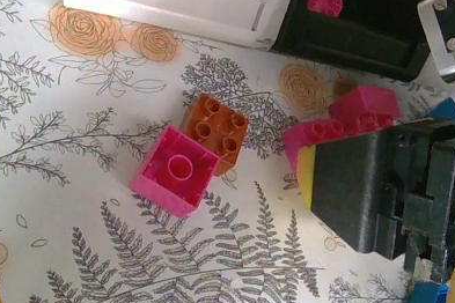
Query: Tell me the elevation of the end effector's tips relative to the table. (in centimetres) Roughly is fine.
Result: The drop is 12 cm.
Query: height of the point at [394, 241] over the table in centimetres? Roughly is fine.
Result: Its height is 6 cm.
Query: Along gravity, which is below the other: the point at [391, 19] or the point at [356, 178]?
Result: The point at [391, 19] is lower.
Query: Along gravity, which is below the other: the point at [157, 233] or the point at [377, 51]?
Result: It's the point at [157, 233].
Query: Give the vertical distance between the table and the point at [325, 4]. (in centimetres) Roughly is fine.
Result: It's 2 cm up.
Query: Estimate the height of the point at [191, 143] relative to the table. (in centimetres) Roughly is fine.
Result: Its height is 2 cm.
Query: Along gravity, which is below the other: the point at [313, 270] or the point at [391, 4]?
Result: The point at [313, 270] is lower.
